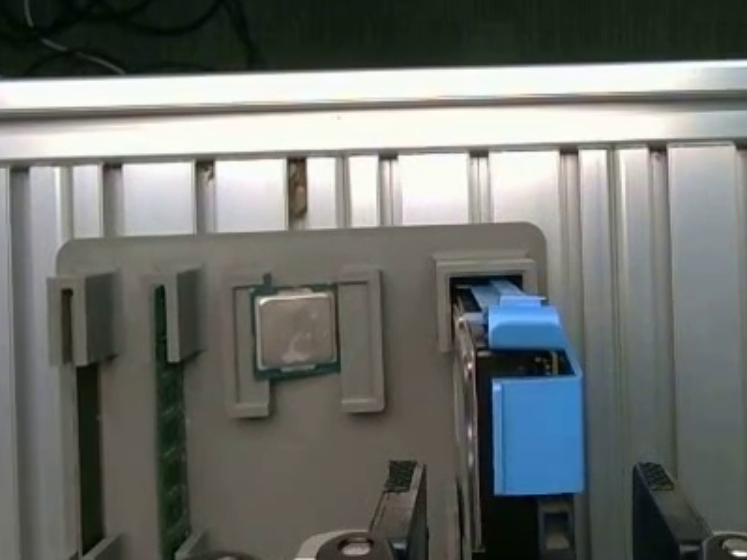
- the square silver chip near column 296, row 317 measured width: 32 mm
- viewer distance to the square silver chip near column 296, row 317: 303 mm
